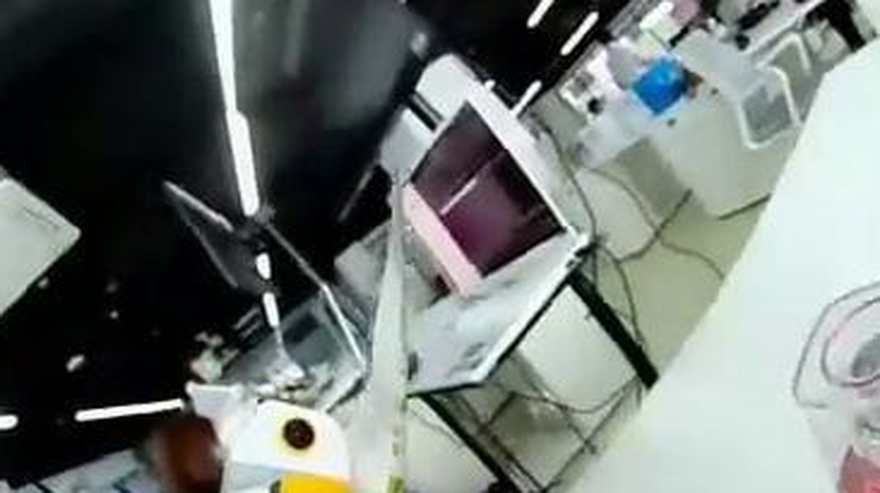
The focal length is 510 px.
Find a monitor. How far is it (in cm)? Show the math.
Location: (474, 205)
Edges: (428, 151), (514, 261)
Span in the image = √((514 - 428)² + (261 - 151)²) = 140 px
Physical span ≈ 21.2 cm
Depth = focal length · physical span / span in the image = 510 · 21.2 / 140 = 77.2 cm
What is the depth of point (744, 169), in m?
2.09
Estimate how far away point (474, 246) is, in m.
0.81
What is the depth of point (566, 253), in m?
0.61
